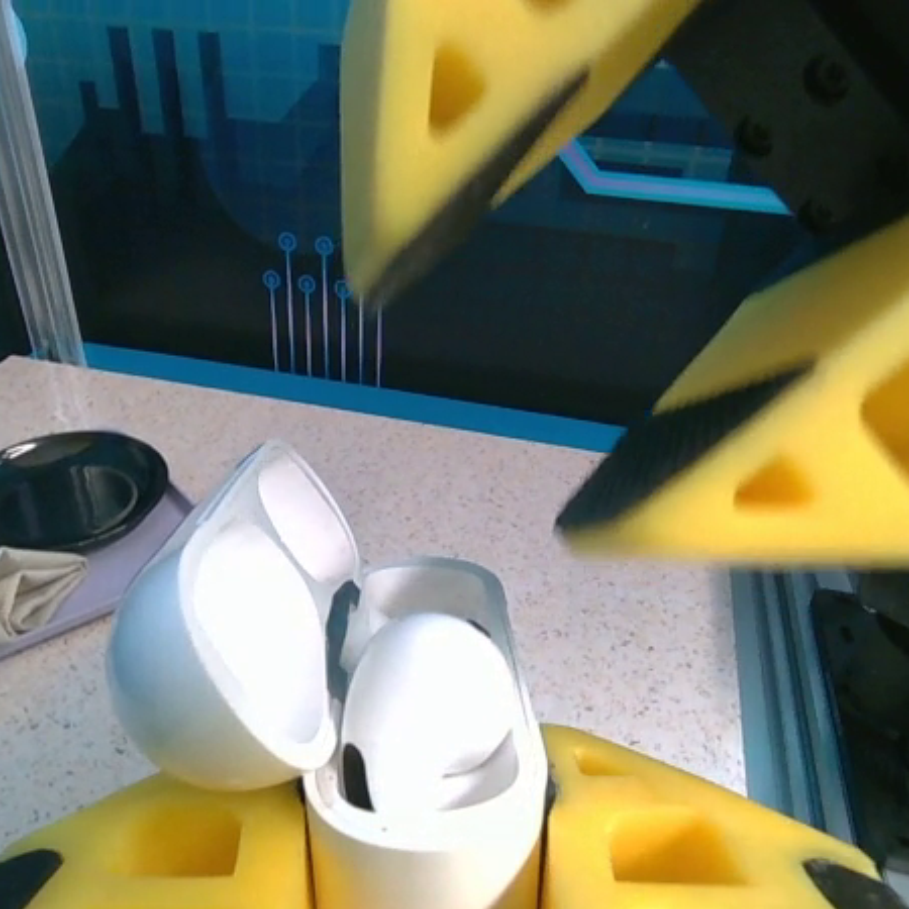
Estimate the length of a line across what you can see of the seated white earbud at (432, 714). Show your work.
True size ~ 1.5 cm
Opposite edges: (344, 714), (512, 714)
Size in pixels = 512 - 344 = 168 px
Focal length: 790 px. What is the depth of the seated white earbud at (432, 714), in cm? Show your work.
Distance from the camera = focal length * true size / size in pixels = 790 * 1.5 / 168 = 7.1 cm
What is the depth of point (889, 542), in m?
0.065
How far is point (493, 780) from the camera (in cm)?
6.7
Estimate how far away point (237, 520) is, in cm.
7.6
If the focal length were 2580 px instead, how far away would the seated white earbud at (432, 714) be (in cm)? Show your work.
Distance from the camera = focal length * true size / size in pixels = 2580 * 1.5 / 168 = 23.0 cm
